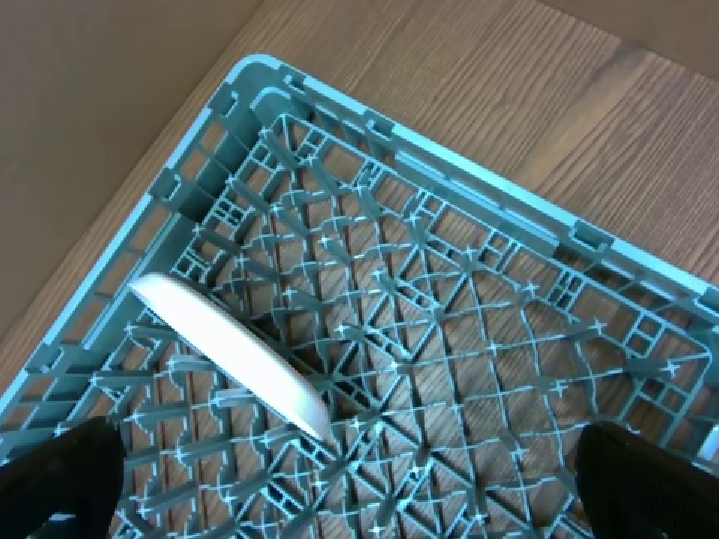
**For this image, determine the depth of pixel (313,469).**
about 0.442 m

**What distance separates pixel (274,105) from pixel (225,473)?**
about 0.366 m

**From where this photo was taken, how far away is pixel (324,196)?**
about 0.496 m

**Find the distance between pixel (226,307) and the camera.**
about 0.494 m

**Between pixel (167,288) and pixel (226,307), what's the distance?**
about 0.185 m

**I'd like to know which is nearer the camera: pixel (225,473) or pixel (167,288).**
pixel (167,288)

